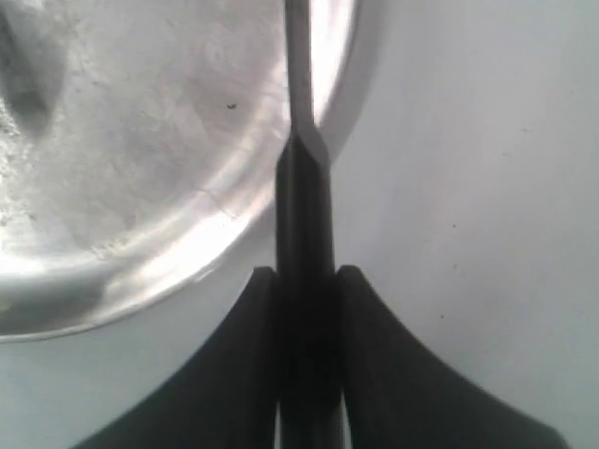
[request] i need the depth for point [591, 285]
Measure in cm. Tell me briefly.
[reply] Close to 18cm.
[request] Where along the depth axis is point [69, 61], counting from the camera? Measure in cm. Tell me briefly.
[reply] About 17cm from the camera.
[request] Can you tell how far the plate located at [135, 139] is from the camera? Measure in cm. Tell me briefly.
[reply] Depth: 17cm.
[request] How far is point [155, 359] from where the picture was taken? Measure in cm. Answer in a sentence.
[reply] Point [155, 359] sits about 19cm away.
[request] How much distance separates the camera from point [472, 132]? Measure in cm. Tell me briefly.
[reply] Looks like 17cm.
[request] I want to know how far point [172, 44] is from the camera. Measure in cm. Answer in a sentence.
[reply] Point [172, 44] sits about 17cm away.
